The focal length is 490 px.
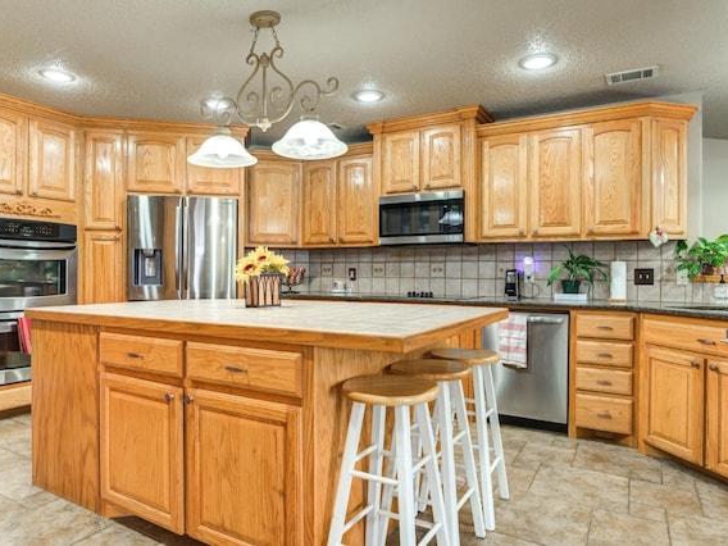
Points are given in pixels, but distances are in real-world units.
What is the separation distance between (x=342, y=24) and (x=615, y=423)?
2797 millimetres

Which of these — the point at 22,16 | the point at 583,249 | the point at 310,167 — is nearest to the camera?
the point at 22,16

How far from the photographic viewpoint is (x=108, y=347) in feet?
6.54

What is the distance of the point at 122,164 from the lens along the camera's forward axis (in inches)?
160

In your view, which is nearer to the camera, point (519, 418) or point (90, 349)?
point (90, 349)

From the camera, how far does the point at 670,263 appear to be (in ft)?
11.4

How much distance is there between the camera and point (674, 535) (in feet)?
6.52

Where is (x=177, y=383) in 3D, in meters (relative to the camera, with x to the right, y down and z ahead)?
(-0.68, 0.40, 1.80)

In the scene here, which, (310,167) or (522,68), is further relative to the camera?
(310,167)

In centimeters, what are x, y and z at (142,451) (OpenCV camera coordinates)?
(-85, 69, 190)

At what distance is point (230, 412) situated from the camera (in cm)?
166

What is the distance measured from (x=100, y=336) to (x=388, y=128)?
283 cm

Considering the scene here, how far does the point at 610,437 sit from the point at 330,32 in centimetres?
295

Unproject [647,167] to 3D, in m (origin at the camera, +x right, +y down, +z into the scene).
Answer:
(1.89, -0.70, 3.30)

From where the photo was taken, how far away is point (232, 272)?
4.19m

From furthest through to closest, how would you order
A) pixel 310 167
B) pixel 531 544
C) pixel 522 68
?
pixel 310 167, pixel 522 68, pixel 531 544

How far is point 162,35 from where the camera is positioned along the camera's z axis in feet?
8.66

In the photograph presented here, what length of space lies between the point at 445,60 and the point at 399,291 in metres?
2.10

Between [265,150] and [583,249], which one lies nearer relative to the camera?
[583,249]

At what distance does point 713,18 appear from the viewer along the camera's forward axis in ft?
7.93

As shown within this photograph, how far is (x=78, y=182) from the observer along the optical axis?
156 inches

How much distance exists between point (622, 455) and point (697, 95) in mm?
2440

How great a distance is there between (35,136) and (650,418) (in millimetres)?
4598
